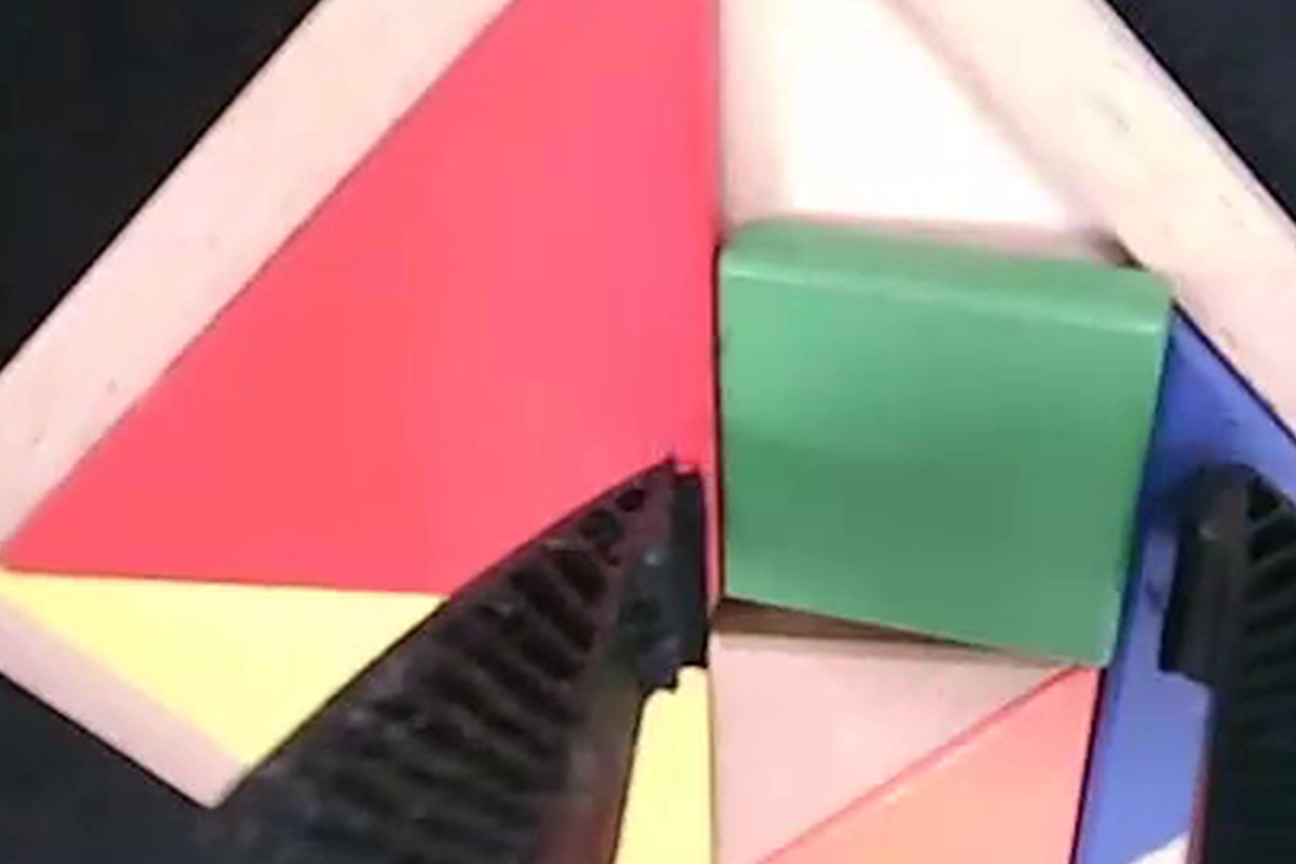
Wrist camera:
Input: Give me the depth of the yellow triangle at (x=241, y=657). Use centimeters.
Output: 15.2 centimeters
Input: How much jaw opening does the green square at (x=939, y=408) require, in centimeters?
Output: 3.7 centimeters
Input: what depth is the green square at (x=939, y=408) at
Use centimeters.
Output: 12.4 centimeters
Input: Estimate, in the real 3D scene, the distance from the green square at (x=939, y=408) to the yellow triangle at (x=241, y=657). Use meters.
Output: 0.080 meters
